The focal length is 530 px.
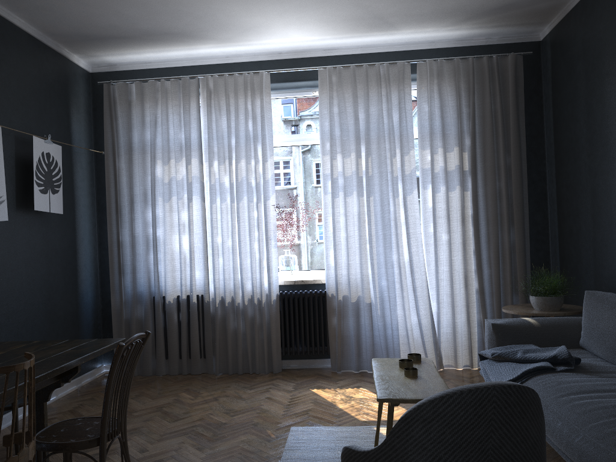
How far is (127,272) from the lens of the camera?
5.06m

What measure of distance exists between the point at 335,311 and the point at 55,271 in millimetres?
2439

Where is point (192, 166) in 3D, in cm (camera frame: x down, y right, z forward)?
(-69, -109, 501)

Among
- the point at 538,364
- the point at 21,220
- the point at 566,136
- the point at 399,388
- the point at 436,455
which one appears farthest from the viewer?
the point at 566,136

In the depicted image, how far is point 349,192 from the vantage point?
4.83m

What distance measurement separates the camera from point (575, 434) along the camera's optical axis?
2.22m

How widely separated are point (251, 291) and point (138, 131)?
184cm

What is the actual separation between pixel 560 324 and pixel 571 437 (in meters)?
1.51

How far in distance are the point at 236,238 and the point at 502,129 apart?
2.56 metres

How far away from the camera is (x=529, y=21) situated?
15.0ft

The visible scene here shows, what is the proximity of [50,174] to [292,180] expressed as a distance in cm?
216

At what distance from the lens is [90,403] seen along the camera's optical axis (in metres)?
4.18

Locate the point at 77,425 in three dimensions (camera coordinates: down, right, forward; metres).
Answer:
(0.86, -1.06, 2.45)

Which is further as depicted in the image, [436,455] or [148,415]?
[148,415]

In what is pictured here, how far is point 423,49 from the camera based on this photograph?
16.3 ft

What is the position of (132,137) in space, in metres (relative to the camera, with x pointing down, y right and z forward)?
(-0.97, -1.66, 5.06)

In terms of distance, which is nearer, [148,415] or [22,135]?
[148,415]

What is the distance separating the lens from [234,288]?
4.92 metres

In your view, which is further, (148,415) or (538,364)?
(148,415)

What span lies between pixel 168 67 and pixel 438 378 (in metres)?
4.07

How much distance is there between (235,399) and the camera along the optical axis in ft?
13.6

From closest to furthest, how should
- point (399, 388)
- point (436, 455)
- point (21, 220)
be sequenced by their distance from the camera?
point (436, 455) < point (399, 388) < point (21, 220)

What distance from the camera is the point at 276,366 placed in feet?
16.0
